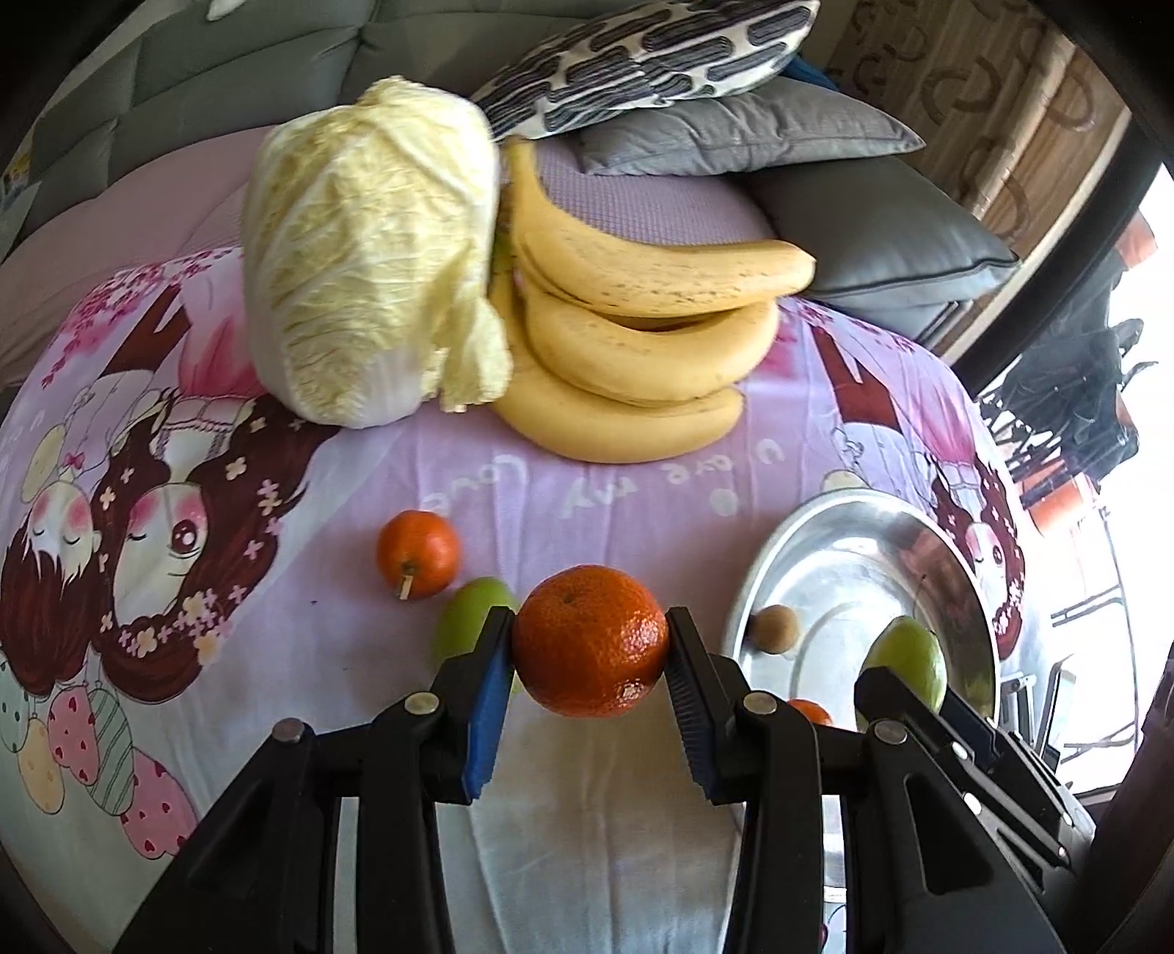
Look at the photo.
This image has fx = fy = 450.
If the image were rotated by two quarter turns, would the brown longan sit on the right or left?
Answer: left
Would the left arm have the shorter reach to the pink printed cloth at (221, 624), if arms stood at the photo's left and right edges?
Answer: yes
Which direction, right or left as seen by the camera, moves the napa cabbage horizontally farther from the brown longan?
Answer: left
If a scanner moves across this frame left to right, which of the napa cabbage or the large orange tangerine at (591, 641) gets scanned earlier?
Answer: the napa cabbage
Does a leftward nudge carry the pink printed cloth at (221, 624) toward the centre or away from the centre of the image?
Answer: away from the centre
